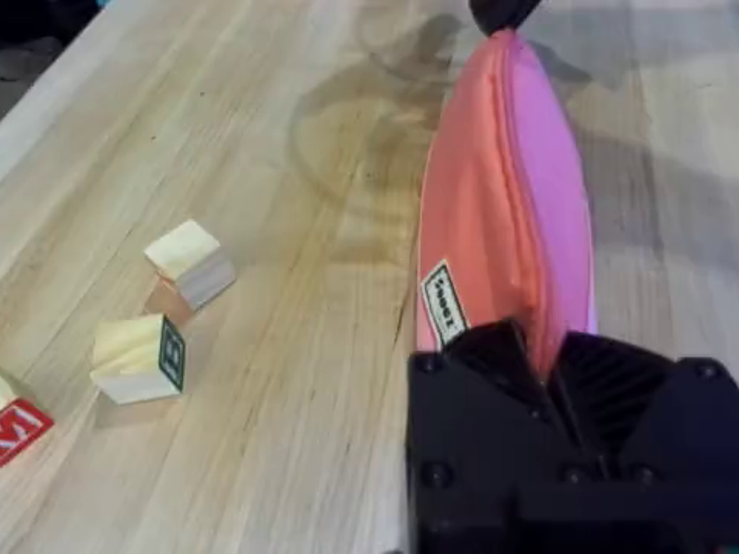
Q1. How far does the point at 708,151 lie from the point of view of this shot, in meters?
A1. Roughly 0.342m.

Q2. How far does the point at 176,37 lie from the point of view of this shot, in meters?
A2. Roughly 0.474m.

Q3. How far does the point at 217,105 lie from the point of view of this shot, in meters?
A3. Roughly 0.412m.

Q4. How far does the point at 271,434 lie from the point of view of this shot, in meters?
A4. Roughly 0.258m.

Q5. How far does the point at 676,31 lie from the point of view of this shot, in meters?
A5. Roughly 0.424m.

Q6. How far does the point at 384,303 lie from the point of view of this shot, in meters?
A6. Roughly 0.294m.

